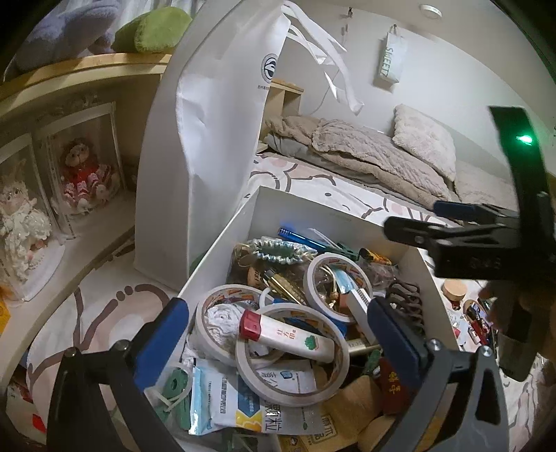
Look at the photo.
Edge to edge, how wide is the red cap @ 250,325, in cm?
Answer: 1.6 centimeters
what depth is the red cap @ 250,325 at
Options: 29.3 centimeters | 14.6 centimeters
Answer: 14.6 centimeters
